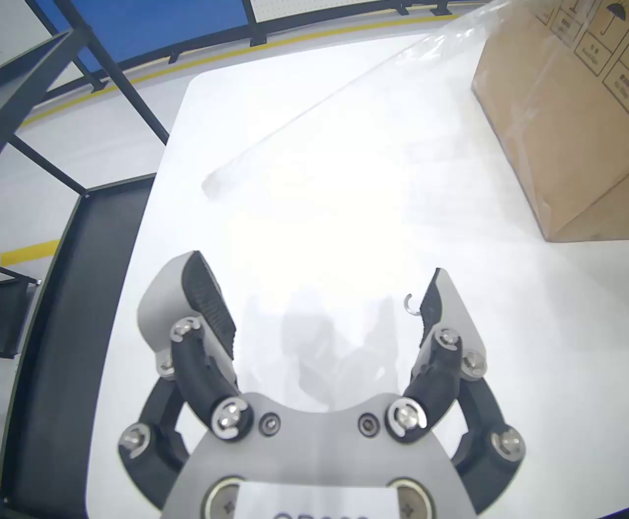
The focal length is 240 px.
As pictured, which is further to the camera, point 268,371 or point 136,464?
point 268,371

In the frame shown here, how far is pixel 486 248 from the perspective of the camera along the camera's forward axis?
0.200 m

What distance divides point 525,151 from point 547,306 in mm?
148

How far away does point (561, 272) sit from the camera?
0.181 m

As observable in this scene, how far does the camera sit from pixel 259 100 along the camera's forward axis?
338 mm

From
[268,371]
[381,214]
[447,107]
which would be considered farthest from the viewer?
[447,107]

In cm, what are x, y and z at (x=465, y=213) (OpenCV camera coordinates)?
(13.5, -4.3, 21.7)

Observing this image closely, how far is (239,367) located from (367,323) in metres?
0.109

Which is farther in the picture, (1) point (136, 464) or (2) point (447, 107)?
(2) point (447, 107)

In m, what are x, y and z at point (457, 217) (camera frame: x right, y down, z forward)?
(0.127, -0.039, 0.216)

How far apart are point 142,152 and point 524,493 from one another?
176.8 cm

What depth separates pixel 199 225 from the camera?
0.835 feet

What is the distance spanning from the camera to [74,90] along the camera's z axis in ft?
5.999

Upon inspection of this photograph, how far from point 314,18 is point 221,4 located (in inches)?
27.42

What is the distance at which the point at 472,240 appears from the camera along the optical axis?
204 millimetres

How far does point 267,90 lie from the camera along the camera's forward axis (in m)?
0.346

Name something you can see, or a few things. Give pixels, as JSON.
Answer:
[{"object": "clear strip", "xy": [321, 106]}]

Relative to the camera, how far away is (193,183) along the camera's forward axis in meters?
0.284
